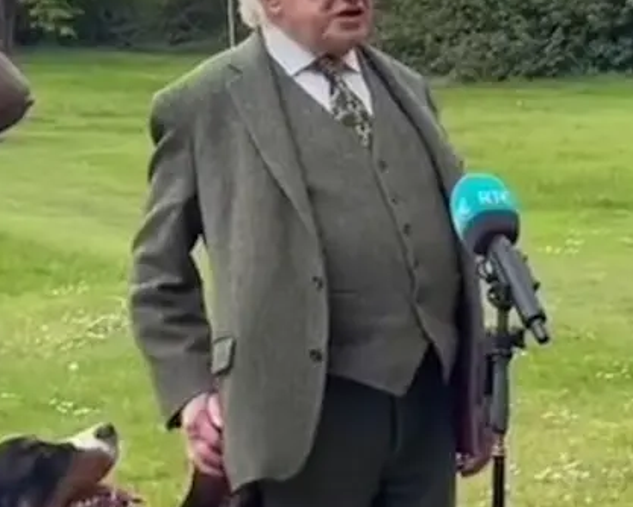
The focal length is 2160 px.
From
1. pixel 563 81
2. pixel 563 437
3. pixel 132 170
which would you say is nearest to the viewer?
pixel 563 437

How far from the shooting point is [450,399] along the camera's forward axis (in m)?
4.80

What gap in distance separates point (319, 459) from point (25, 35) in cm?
4833

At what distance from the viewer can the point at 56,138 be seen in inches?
1061

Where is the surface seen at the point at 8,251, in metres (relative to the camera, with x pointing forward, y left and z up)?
(16.48, 2.35, 0.02)

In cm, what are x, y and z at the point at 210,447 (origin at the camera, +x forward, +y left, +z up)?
(472, 23, -42)

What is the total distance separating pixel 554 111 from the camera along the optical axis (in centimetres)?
3275

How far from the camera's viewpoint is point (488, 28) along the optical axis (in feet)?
137

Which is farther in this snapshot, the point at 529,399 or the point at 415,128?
the point at 529,399

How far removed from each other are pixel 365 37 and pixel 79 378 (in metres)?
7.25

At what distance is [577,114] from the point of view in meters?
31.9

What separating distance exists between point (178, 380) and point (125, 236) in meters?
13.5

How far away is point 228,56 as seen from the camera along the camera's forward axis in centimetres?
469

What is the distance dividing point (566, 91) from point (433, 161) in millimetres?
33252

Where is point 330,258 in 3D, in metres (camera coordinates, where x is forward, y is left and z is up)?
(4.58, -0.03, -0.01)

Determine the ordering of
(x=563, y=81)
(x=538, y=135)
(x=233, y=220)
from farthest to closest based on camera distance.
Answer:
(x=563, y=81)
(x=538, y=135)
(x=233, y=220)

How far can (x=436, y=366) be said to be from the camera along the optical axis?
4724 millimetres

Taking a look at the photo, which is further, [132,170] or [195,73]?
[132,170]

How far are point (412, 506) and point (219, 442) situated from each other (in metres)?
0.46

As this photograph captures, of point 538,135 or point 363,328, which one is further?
point 538,135

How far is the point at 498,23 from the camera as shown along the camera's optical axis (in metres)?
41.5

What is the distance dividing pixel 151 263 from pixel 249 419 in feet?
1.37

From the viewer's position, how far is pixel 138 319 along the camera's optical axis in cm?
477
